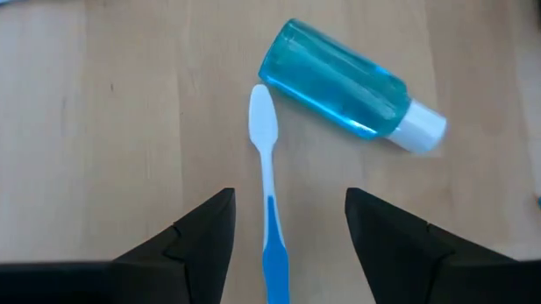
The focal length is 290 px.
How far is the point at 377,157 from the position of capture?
0.148 metres

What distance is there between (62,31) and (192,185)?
4.09 inches

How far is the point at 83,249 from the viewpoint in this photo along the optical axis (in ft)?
0.439

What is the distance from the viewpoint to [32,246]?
132mm

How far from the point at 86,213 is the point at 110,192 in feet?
0.049

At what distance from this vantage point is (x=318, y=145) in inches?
5.78

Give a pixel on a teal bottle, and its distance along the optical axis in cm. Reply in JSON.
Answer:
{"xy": [344, 88], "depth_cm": 13.3}

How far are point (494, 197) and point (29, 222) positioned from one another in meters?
0.235

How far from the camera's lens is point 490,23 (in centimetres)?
16.1

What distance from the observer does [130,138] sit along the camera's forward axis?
0.461ft

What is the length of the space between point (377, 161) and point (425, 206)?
34 mm

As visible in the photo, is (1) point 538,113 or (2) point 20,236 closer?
(2) point 20,236

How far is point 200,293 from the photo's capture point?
6.5 centimetres

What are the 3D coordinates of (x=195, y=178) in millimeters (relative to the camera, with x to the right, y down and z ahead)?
(-37, 13, 141)

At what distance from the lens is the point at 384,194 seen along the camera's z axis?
14.7cm

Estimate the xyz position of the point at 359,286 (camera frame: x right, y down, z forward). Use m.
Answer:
(0.044, 0.067, 0.141)
